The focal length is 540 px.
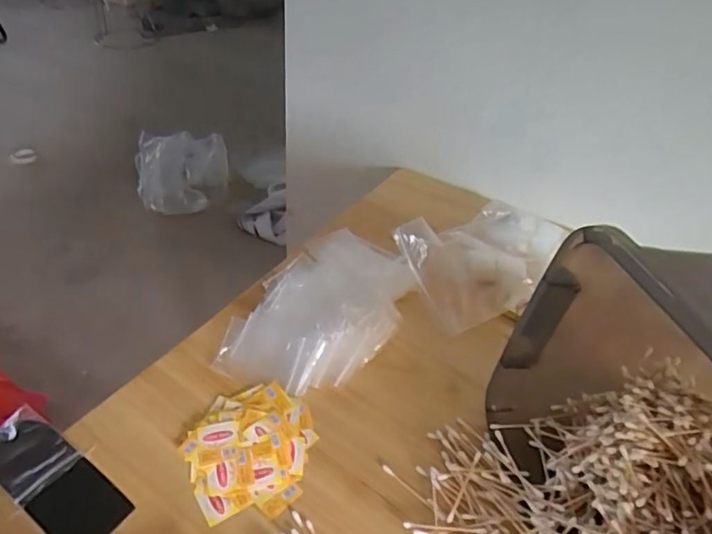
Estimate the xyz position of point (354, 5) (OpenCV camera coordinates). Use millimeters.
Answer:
(-3, -358, 746)

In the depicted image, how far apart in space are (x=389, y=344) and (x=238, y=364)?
17.2cm

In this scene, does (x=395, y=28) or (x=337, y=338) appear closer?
(x=337, y=338)

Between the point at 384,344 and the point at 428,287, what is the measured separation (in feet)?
0.369

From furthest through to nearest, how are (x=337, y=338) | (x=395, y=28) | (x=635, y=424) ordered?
(x=395, y=28)
(x=337, y=338)
(x=635, y=424)

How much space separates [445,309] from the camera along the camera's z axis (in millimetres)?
664

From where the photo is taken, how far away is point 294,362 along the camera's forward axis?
1.894ft

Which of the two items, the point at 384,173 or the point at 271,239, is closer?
the point at 384,173

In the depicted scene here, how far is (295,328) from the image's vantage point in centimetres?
59.6

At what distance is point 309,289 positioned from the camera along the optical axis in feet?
2.111

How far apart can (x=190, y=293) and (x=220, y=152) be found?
0.487 m

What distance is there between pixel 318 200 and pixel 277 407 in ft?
1.901

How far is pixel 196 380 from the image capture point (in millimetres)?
574

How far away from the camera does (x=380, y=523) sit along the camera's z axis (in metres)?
0.471

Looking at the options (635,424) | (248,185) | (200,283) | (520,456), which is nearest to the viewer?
(635,424)

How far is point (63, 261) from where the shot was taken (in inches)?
61.59

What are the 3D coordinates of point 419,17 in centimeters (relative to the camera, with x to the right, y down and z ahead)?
(8.6, -33.8, 74.3)

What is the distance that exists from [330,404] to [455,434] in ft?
0.426

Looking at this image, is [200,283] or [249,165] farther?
[249,165]

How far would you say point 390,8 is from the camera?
74.1cm

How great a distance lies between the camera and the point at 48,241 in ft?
5.200

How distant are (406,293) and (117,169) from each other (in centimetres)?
156.5

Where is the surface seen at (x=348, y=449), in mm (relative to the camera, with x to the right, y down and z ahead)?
(-8, 179, 523)
